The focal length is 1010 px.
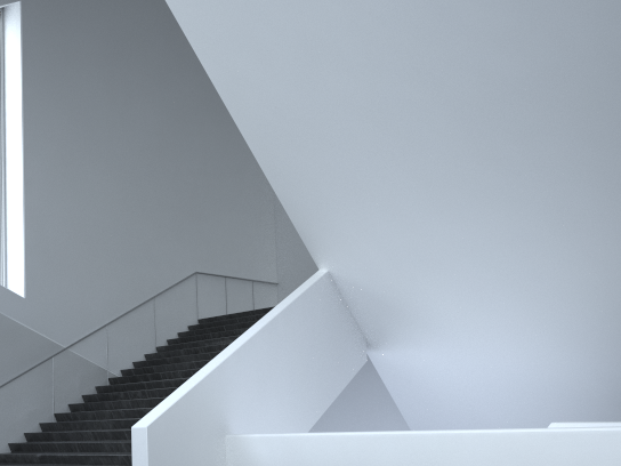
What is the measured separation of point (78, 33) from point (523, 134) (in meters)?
12.7

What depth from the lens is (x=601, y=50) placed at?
382 inches

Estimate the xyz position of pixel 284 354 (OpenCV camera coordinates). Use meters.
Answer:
(-0.39, 1.84, 15.26)

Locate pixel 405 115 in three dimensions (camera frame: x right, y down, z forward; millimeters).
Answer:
(1155, -1413, 12389)

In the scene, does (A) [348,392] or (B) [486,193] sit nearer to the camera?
(B) [486,193]

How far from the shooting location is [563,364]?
48.6 ft

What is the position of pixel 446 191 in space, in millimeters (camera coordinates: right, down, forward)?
(1757, -532, 13122)

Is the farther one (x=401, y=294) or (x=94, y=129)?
(x=94, y=129)

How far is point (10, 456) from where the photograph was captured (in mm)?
17281

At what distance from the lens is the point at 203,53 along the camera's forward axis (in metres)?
14.1

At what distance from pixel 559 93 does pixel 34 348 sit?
39.8 feet

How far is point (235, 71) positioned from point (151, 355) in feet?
30.2

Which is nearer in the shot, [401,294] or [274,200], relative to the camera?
[401,294]

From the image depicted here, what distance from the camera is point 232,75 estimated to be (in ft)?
46.3

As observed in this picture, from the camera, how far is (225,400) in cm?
1342

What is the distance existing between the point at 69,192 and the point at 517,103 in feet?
38.7

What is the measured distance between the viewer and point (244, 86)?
14139 millimetres

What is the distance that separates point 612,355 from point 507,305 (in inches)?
62.9

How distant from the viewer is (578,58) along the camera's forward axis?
995cm

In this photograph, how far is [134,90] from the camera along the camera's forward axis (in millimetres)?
22545

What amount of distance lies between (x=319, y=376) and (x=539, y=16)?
319 inches

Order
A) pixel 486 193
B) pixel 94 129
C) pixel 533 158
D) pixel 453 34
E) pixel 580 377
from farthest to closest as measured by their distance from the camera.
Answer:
pixel 94 129 > pixel 580 377 > pixel 486 193 > pixel 533 158 > pixel 453 34

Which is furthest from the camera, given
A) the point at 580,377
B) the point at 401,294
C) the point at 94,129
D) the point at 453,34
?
the point at 94,129
